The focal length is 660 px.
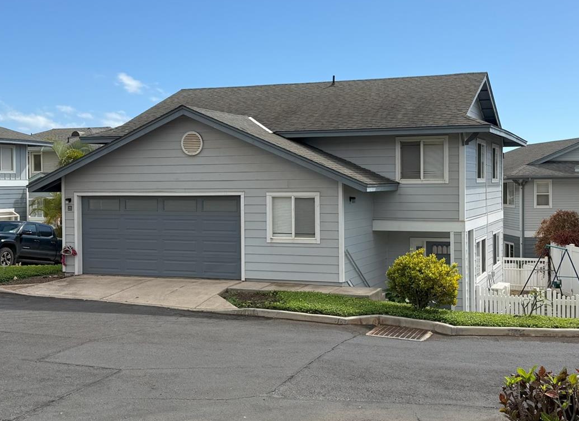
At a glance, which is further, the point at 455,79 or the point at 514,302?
the point at 455,79

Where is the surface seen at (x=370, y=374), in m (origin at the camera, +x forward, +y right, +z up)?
(9.97, 1.19, -2.40)

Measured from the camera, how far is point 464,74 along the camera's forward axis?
22.9m

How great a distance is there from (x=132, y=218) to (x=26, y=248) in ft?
22.4

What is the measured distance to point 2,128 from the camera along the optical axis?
34.2m

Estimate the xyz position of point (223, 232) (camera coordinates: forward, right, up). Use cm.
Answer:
(1847, -183, -59)

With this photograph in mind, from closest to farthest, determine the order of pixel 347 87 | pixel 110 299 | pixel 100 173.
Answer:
1. pixel 110 299
2. pixel 100 173
3. pixel 347 87

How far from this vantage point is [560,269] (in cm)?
2649

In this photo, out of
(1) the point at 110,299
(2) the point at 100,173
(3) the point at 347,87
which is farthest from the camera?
(3) the point at 347,87

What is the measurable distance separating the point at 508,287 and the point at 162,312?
45.4ft

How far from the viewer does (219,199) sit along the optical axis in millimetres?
18508

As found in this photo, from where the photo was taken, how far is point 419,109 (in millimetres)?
20051

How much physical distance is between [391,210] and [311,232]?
3336 millimetres

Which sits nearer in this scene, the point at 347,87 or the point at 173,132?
the point at 173,132

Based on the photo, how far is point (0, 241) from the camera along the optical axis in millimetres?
22954

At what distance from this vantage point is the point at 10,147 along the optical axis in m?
33.5

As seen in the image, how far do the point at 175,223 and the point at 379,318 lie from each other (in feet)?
23.8

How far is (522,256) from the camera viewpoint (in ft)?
115

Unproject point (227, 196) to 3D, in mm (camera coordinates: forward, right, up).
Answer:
(18362, -1713, 393)

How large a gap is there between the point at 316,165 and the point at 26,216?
22892 mm

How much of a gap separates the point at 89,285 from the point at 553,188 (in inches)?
986

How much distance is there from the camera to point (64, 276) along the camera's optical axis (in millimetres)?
19480

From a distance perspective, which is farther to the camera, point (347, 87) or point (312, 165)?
point (347, 87)
